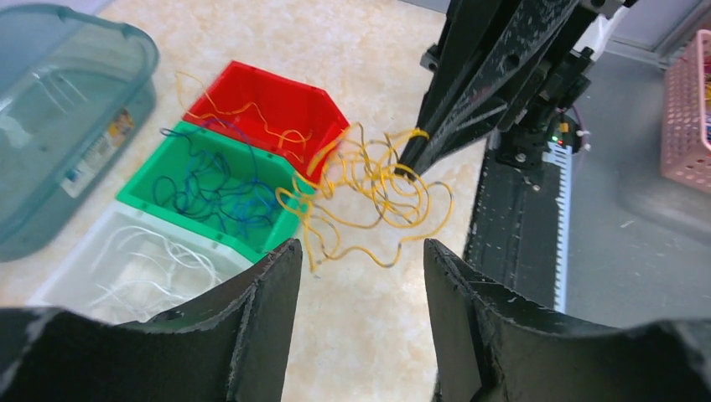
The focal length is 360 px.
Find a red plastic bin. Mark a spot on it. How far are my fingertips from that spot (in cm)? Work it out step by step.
Where the fingertips would meet: pixel (361, 248), depth ≈ 14.9 cm
Red plastic bin: pixel (297, 106), depth ≈ 51.0 cm
Ahead = object depth - fingertip depth = 51.0 - 14.9 = 36.1 cm
Right of the fingertips ≈ -9.0 cm
Down from the fingertips ≈ -15.2 cm
Straight-line distance = sqrt(ahead^2 + right^2 + down^2) = sqrt(36.1^2 + (-9.0)^2 + (-15.2)^2) = 40.2 cm
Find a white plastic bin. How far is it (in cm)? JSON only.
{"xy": [119, 280], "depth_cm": 41.1}
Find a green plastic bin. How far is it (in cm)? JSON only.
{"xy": [168, 161], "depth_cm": 42.2}
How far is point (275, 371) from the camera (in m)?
0.104
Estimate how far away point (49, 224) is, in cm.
40.7
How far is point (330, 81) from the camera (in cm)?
60.0
